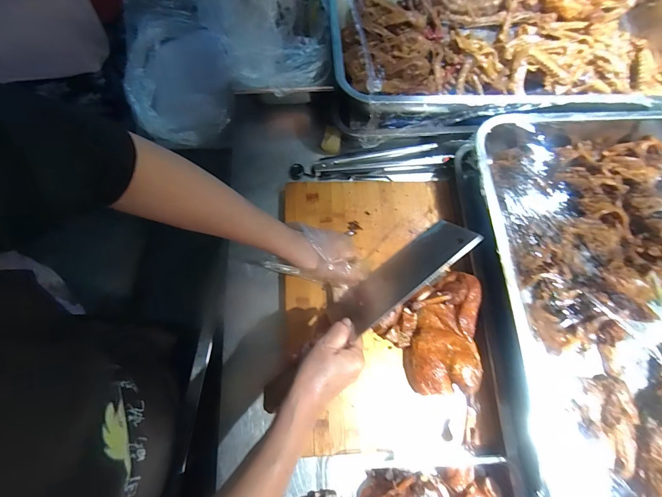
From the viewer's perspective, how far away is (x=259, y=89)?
512mm

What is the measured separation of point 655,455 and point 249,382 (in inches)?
18.88

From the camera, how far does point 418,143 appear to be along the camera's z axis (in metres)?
0.537

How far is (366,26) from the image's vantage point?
559 mm

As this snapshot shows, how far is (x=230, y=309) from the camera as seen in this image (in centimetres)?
47.9

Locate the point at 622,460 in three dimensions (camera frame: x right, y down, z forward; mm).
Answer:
(332, 241, 364)

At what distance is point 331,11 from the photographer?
51.7 cm

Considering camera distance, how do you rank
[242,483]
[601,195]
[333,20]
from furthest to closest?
[333,20] > [601,195] > [242,483]

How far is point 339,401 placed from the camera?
0.413 meters

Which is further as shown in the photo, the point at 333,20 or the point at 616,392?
the point at 333,20

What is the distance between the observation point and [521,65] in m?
0.539

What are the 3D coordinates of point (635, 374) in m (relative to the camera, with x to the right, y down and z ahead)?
(0.399, 0.165, 0.419)

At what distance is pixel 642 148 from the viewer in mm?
471

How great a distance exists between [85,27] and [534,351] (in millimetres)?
968

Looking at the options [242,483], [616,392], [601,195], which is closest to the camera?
[242,483]

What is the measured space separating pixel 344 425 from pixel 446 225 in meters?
0.283

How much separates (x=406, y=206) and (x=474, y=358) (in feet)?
0.781

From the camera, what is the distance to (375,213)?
0.497m

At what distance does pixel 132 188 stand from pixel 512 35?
2.255 feet

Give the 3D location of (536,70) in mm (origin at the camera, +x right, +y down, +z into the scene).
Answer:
(362, -314, 564)

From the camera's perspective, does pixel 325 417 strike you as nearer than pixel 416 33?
Yes

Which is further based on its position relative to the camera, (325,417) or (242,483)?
(325,417)
